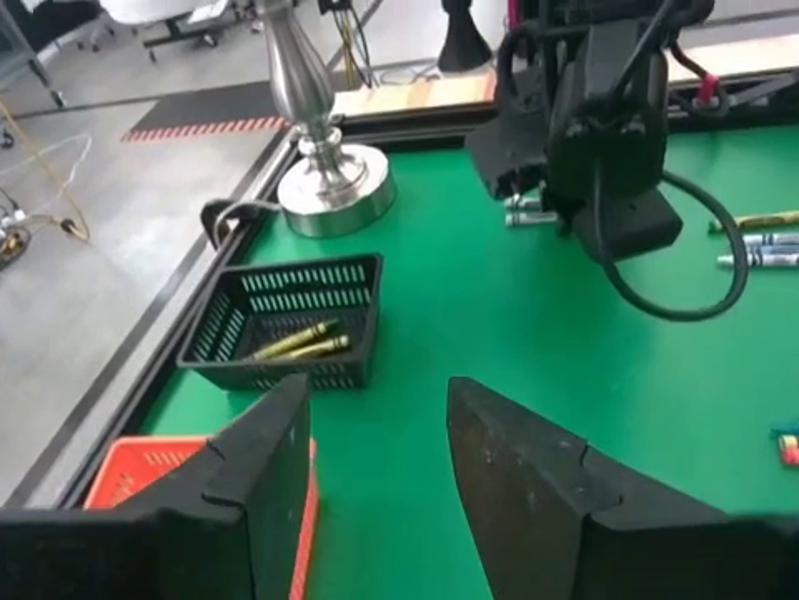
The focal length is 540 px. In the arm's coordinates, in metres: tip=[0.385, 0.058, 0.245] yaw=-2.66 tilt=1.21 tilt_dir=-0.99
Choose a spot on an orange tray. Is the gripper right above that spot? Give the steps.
Orange tray: pixel (143, 459)
Spot straight below the gripper: below the image
Gap right in the image ≈ -0.206 m
Gap up in the image ≈ 0.146 m
Image right, in the arm's axes = (cos(yaw), sin(yaw)) = (cos(-2.66), sin(-2.66)) = (-0.886, -0.463)
Image up, in the arm's axes = (-sin(yaw), cos(yaw)) = (0.463, -0.886)
Move = gap right × image right + gap up × image up = -0.206 × (-0.886, -0.463) + 0.146 × (0.463, -0.886) = (0.250, -0.034) m
Target = tip + move = (0.385, 0.058) + (0.250, -0.034) = (0.635, 0.024) m
Length of the move = √(0.250² + (-0.034)²) = 0.252 m
Lined up (within 0.02 m)? 0.252 ≥ 0.02, so no
